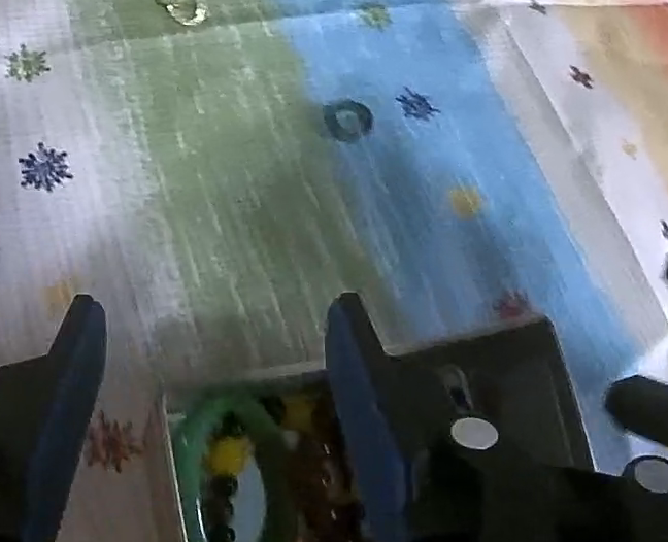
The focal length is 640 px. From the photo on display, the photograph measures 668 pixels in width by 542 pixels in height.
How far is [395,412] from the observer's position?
0.092 meters

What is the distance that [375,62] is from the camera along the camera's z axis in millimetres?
327

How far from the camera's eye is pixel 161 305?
0.247 m

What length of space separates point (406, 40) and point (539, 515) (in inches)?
12.26

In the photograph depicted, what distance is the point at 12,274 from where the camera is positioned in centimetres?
22.7

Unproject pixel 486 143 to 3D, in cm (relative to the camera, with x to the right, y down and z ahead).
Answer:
(8.4, -6.6, 33.2)

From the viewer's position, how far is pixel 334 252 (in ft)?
0.928

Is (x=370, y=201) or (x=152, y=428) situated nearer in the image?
(x=152, y=428)

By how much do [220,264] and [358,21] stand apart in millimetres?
164

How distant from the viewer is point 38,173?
0.801 ft

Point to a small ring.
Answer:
(348, 121)

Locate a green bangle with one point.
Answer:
(204, 443)

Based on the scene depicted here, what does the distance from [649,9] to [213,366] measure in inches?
17.82

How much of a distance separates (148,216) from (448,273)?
0.458ft

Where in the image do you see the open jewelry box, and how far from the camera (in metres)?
[488, 366], 0.214 metres

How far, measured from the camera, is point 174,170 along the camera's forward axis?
10.57 inches

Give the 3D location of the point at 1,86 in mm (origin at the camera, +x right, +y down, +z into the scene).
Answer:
(-150, -81, 249)

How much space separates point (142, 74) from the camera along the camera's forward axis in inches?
10.92

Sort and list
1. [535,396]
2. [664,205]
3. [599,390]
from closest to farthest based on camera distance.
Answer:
[535,396]
[599,390]
[664,205]

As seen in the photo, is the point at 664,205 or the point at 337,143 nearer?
the point at 337,143
